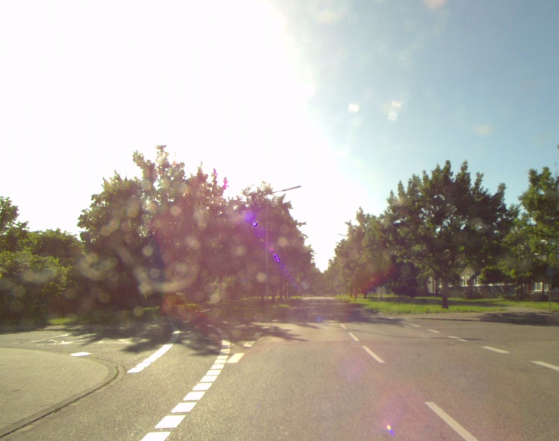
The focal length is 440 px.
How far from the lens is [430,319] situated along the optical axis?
24.6 m

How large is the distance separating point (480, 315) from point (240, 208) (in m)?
23.5

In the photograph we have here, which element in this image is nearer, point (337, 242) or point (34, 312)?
point (34, 312)

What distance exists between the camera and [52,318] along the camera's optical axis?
973 inches

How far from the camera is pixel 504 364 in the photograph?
32.0 feet

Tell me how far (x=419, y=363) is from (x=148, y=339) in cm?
1009

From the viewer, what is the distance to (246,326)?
21017 millimetres

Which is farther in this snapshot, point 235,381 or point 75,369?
point 75,369

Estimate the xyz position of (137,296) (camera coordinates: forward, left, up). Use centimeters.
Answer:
(3894, 1242, -685)

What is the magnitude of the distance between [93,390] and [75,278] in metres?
27.8

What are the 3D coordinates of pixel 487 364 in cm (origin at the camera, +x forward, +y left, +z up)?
(966, -489, -336)

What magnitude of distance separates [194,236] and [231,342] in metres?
23.4

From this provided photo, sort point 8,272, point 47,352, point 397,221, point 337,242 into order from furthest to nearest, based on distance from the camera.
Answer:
point 337,242
point 397,221
point 8,272
point 47,352

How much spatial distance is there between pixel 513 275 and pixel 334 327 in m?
28.3

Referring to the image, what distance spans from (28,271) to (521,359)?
24.3m

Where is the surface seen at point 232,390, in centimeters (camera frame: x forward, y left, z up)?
(745, 82, -301)

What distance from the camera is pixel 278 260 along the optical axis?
42.2 metres

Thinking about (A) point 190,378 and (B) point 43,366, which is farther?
(B) point 43,366

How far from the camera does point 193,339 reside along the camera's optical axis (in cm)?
1574

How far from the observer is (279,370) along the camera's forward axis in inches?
364

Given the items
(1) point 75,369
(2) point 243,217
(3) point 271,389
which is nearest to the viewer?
(3) point 271,389

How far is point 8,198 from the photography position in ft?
115

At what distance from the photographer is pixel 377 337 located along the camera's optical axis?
15.8 meters
